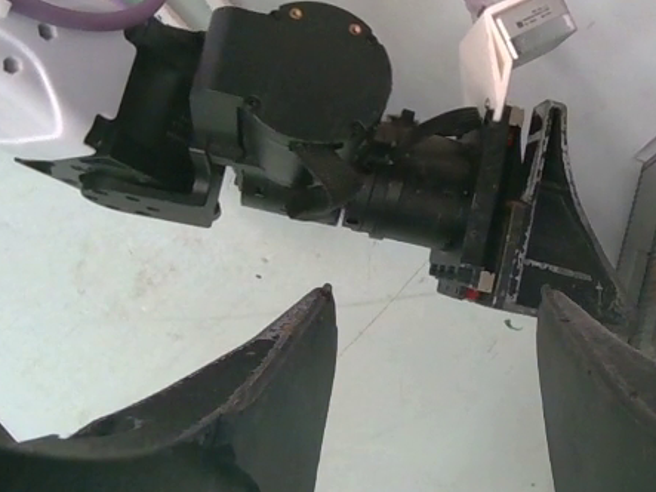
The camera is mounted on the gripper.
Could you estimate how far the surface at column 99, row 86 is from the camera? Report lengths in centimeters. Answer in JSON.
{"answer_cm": 25.3}
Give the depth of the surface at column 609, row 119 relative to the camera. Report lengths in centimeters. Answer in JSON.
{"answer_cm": 43.7}
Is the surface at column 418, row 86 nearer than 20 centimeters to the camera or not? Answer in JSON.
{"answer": false}
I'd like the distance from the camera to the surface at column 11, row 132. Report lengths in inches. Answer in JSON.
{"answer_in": 10.2}
